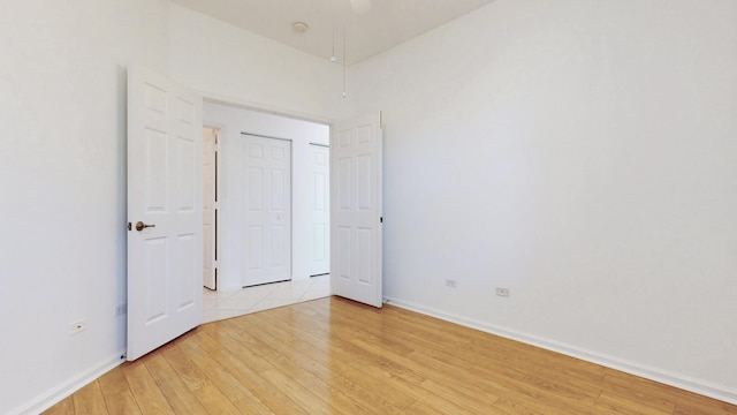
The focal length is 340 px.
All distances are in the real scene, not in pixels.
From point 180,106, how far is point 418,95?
2205 mm

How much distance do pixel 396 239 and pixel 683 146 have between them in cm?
243

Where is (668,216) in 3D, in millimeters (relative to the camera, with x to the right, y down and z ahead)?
(1861, 54, 2131)

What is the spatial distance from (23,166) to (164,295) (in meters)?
1.23

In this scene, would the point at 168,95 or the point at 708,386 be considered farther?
the point at 168,95

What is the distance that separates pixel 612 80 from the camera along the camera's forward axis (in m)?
2.33

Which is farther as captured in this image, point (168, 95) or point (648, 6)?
point (168, 95)

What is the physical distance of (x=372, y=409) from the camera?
180 cm

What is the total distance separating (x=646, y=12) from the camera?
7.22 ft

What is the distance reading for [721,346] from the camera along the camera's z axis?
197 cm

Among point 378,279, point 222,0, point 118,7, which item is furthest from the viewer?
point 378,279

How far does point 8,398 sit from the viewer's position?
1652mm

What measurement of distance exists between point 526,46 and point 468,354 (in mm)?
2425

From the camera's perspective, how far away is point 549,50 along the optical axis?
262 centimetres

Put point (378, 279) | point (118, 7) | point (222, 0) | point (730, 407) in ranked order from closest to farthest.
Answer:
point (730, 407) < point (118, 7) < point (222, 0) < point (378, 279)

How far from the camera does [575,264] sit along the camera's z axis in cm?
250

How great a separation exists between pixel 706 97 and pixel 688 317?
1.31 m

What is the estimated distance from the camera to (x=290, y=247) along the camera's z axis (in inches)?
200

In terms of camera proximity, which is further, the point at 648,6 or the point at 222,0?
the point at 222,0

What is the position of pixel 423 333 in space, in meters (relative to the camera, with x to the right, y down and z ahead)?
(0.46, 1.07, 2.92)

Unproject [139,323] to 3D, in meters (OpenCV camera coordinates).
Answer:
(-1.58, 0.80, 2.37)

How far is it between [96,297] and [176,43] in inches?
83.8

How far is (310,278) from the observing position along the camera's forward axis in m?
5.23
